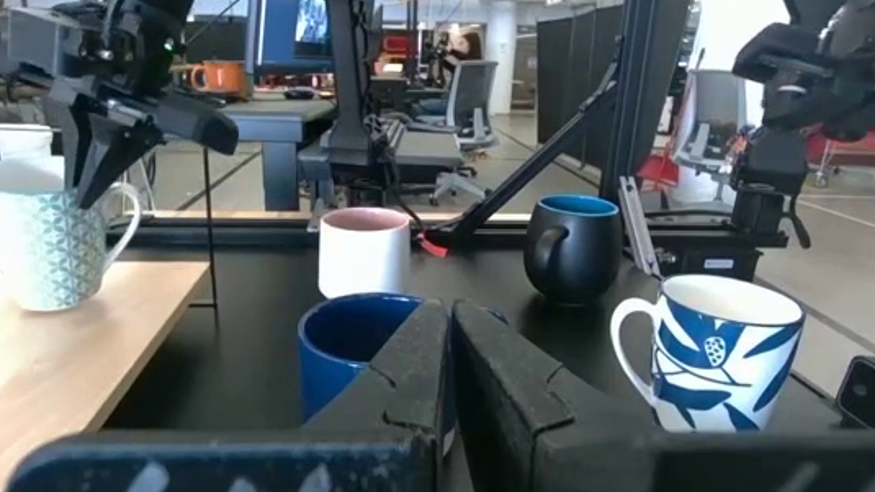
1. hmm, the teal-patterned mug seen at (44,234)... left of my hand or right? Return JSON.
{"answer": "left"}
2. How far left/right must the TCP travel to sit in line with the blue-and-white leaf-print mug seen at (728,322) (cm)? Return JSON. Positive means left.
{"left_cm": -18}
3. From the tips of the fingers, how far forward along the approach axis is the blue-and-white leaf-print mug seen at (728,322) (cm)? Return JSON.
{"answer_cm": 18}
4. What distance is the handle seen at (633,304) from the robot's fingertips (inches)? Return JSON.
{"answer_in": 12}
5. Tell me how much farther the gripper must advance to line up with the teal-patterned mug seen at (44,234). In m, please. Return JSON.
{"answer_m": 0.28}
